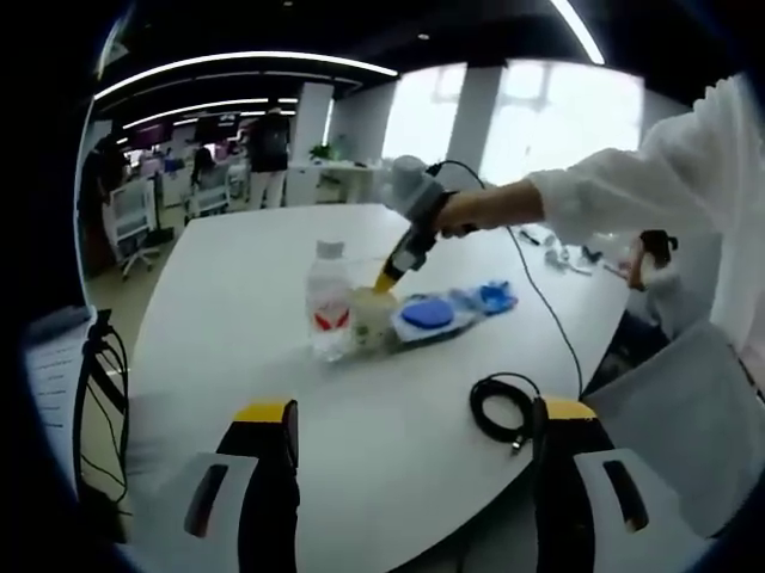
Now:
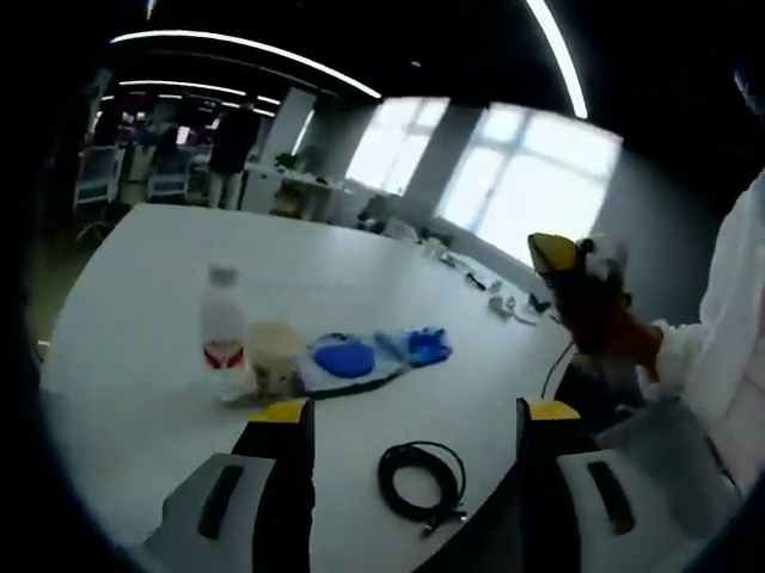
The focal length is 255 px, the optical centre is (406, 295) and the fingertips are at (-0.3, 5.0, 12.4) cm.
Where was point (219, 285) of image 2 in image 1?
[326, 258]
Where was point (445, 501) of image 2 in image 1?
[527, 423]
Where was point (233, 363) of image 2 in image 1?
[342, 323]
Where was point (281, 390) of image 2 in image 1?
[377, 346]
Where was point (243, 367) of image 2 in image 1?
[347, 327]
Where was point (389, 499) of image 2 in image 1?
[481, 424]
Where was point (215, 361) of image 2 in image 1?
[326, 323]
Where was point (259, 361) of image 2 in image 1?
[362, 319]
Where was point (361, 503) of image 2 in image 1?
[458, 428]
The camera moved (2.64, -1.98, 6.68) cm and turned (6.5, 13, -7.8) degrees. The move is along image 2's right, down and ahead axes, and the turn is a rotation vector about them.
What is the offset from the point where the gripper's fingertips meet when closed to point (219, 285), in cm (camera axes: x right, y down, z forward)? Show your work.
Same point in image 1: (326, 258)
Lens distortion: too large to triangulate
Depth ≈ 18.8 cm
Right of the camera ≈ -17.3 cm
Down from the camera ≈ -0.9 cm
From the fingertips = (right, down, depth) - fingertips = (-17.3, -0.9, 18.8) - (-0.3, 5.0, 12.4) = (-17.0, -5.9, 6.4) cm
Would closing now pinch that exact spot? no
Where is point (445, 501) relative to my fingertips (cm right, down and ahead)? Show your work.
Same point in image 1: (527, 423)
Lens distortion: too large to triangulate
Depth ≈ 22.8 cm
Right of the camera ≈ 4.6 cm
Down from the camera ≈ 24.9 cm
From the fingertips = (right, down, depth) - fingertips = (4.6, 24.9, 22.8) - (-0.3, 5.0, 12.4) = (4.9, 19.9, 10.4) cm
Would closing now pinch that exact spot? no
